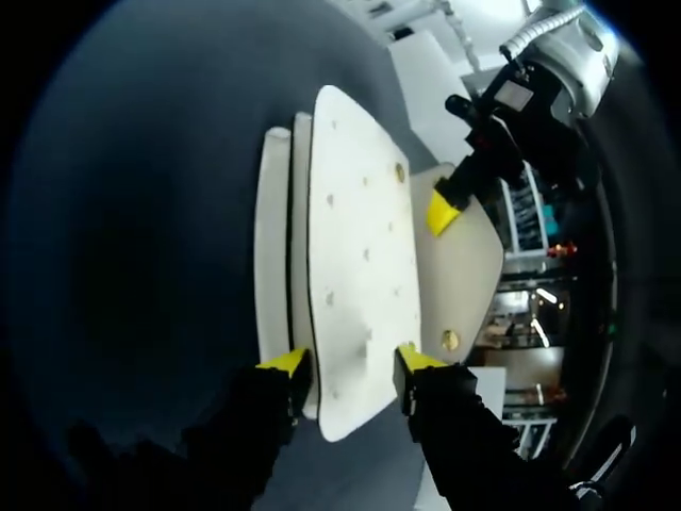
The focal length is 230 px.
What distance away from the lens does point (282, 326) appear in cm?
12.2

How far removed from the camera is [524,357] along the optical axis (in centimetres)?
305.4

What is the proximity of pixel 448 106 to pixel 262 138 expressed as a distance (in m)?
0.132

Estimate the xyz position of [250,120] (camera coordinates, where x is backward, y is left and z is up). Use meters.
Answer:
(-0.128, 0.074, 0.105)

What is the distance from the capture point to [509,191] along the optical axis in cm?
203.0

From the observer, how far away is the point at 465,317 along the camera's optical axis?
17.3cm

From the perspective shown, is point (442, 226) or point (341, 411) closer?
point (341, 411)

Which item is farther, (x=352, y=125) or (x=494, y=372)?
(x=494, y=372)

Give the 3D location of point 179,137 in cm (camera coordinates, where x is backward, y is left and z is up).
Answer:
(-8.8, 10.2, 7.6)

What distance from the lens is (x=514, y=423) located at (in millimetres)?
1732

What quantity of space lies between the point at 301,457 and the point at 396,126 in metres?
0.466

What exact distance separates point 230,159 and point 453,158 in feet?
1.791

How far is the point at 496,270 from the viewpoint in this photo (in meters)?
0.153

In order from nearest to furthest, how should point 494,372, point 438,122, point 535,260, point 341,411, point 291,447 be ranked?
point 341,411 → point 291,447 → point 438,122 → point 494,372 → point 535,260

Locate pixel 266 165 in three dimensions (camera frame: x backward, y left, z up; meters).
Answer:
(-0.136, 0.058, 0.068)

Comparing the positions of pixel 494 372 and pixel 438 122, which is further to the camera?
pixel 494 372

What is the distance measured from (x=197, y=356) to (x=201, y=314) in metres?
0.024

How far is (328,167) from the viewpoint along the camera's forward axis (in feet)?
0.367

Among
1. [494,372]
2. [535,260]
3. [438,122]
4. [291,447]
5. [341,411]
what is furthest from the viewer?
[535,260]

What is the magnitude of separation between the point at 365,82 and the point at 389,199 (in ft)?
0.874

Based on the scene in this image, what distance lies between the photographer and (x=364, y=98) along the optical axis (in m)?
0.262

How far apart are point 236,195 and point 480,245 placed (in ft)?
0.608

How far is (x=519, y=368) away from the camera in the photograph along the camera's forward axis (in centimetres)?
304.1
